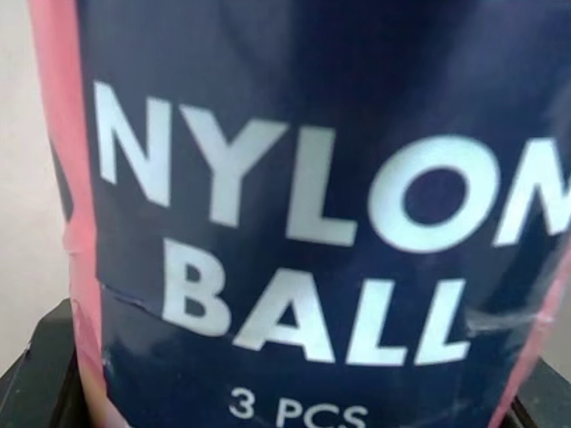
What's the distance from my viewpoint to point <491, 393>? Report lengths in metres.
0.062
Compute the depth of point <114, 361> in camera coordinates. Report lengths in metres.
0.058
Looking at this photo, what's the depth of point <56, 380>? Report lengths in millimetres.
64
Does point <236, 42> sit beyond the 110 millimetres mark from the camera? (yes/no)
no
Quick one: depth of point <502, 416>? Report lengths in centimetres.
6.7
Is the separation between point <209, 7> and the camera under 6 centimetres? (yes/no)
yes
